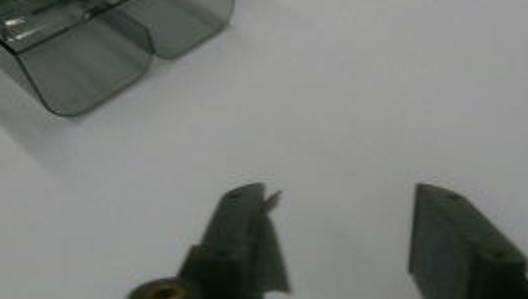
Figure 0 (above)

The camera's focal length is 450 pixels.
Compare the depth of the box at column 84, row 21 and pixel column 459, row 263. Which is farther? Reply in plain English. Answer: The box at column 84, row 21 is more distant.
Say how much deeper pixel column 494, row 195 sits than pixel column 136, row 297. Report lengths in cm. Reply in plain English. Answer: Approximately 12.7 centimeters.
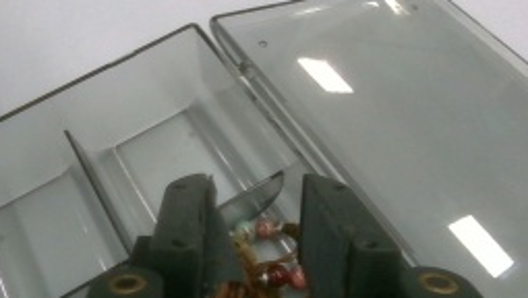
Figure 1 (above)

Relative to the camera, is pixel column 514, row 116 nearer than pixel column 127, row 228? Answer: No
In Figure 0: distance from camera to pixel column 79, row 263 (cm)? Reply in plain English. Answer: 17.9 centimeters or so.
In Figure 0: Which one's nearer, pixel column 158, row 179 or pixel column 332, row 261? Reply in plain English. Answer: Pixel column 332, row 261, it seems.
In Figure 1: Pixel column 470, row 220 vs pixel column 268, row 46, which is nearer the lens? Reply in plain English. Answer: Pretty sure it's pixel column 470, row 220.
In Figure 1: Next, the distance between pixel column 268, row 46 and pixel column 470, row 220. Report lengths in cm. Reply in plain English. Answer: They're about 11.7 centimeters apart.
